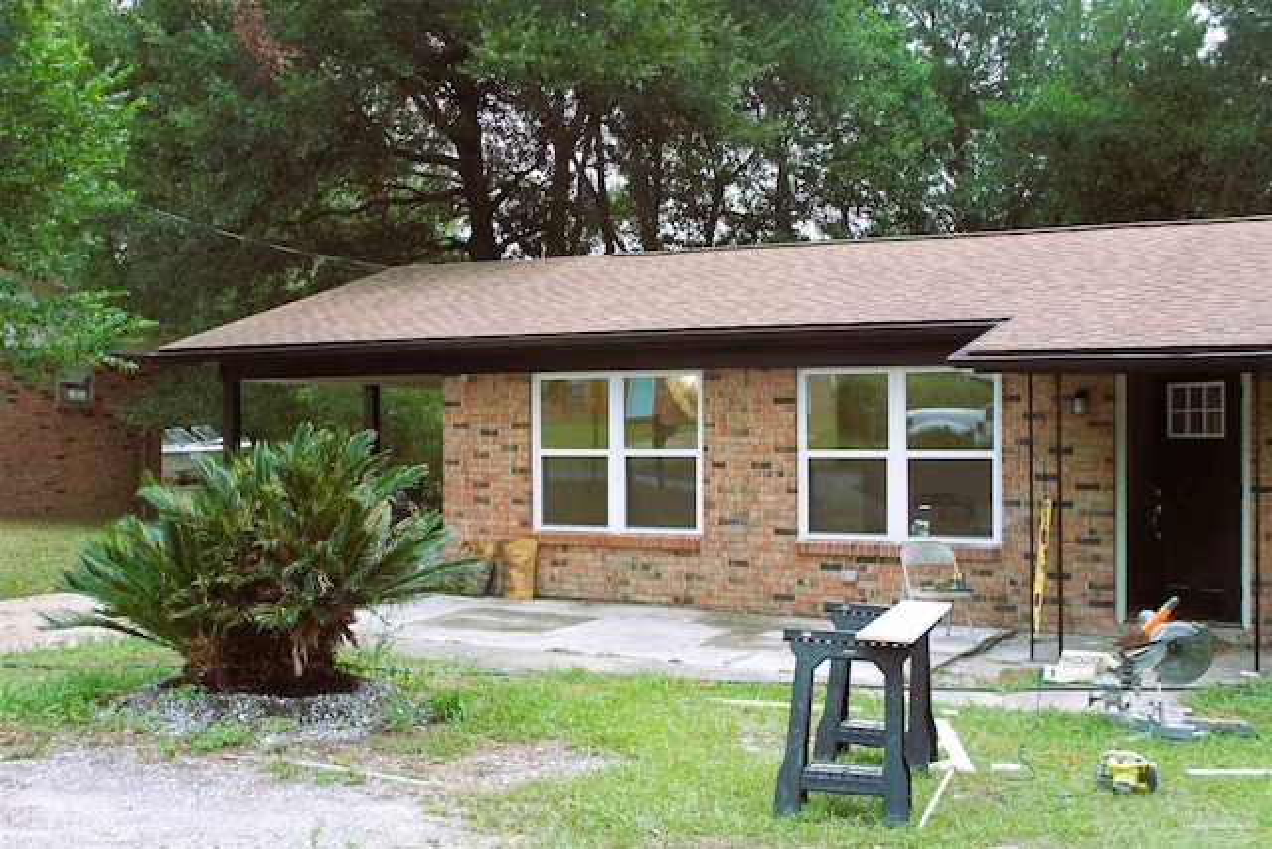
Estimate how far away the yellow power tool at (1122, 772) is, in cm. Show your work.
Opposite edges: (1095, 772), (1158, 772)
Real size parallel to the image plane ≈ 27.5 cm
Size in pixels = 1158 − 1095 = 63 px
Focal length ≈ 1360 px
Distance = focal length × real size / size in pixels = 1360 × 27.5 / 63 = 593.7 cm
